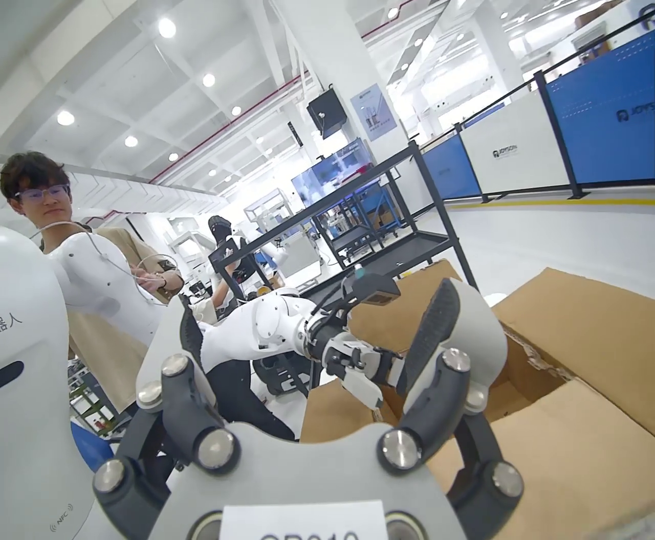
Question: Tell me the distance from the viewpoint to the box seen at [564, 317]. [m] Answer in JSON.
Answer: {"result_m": 0.299}

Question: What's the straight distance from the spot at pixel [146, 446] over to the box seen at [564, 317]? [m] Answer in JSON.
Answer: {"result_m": 0.432}

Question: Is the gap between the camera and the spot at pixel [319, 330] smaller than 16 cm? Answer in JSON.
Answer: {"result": false}

